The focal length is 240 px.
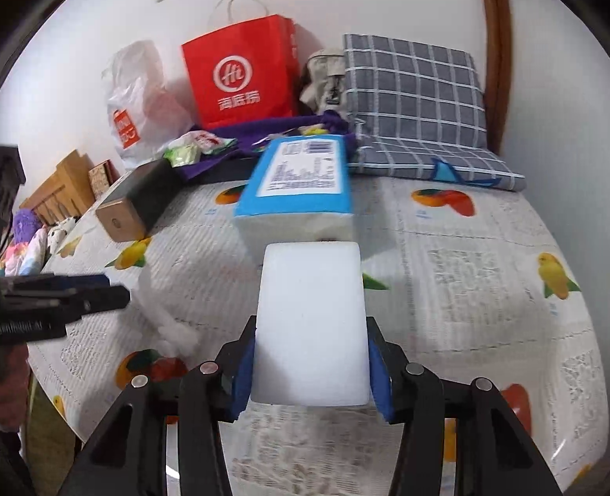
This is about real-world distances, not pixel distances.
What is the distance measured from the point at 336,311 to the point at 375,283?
87 mm

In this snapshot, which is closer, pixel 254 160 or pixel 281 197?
pixel 281 197

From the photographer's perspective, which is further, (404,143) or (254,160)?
(404,143)

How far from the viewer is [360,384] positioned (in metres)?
0.084

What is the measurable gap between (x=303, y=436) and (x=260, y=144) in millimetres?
438

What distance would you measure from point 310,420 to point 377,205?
21.3 centimetres

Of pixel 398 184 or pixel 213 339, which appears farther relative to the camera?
pixel 398 184

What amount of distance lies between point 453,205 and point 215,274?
265mm

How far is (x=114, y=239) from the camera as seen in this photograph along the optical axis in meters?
0.272

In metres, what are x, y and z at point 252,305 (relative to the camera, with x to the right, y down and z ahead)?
(-0.041, 0.043, 0.178)

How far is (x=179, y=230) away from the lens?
0.270m

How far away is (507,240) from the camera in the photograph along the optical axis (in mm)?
193

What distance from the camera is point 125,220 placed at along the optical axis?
24.8 cm

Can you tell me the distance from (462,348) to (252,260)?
0.603 feet

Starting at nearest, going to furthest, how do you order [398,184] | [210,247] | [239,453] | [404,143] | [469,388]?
[469,388] → [239,453] → [210,247] → [398,184] → [404,143]

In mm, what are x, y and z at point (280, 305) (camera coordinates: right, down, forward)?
(-11, 26, 107)

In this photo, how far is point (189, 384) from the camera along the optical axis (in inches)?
2.48

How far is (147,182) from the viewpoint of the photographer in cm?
26.8

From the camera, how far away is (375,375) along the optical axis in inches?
3.24

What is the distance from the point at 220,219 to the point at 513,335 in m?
0.314

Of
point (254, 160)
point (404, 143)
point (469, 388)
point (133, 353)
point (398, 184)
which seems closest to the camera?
point (469, 388)

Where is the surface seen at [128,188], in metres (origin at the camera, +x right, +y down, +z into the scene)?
(-0.235, -0.083, 0.252)

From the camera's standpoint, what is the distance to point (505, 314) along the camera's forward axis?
0.451ft
